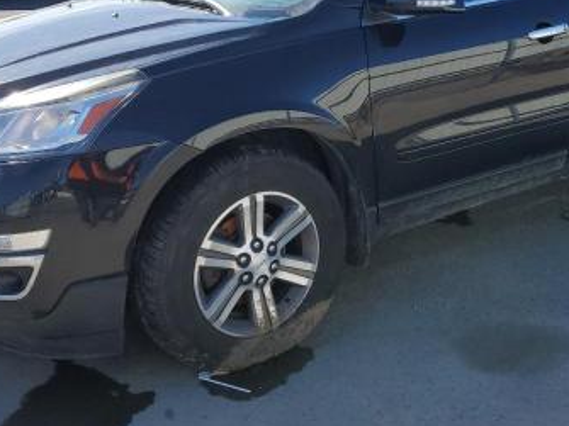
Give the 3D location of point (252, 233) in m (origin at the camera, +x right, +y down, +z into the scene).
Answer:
(-0.12, 0.07, 3.25)

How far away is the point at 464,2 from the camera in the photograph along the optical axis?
3.67 metres

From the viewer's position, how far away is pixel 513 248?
4.46 m

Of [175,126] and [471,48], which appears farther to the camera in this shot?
[471,48]

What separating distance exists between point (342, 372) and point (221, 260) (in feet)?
2.12

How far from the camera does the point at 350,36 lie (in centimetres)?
336

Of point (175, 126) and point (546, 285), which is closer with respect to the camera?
point (175, 126)

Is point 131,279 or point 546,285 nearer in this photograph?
point 131,279

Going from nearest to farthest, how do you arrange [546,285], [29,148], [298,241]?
[29,148] → [298,241] → [546,285]

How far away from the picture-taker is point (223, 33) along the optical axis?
322cm

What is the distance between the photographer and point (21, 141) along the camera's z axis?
2.93 meters

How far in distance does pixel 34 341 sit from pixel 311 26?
4.86ft

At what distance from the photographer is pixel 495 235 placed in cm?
464

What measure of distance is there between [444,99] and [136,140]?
53.0 inches

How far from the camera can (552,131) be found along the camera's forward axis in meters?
4.04

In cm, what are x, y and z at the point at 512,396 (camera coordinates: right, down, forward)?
(82, 66, 318)

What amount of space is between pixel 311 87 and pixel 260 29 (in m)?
0.28

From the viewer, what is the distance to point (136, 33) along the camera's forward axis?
3379mm

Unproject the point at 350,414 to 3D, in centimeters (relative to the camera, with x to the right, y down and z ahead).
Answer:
(23, 70, 312)

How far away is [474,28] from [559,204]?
1.76m

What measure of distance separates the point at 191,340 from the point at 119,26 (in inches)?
50.5

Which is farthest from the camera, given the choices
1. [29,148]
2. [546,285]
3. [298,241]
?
[546,285]

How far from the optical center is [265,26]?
10.7ft
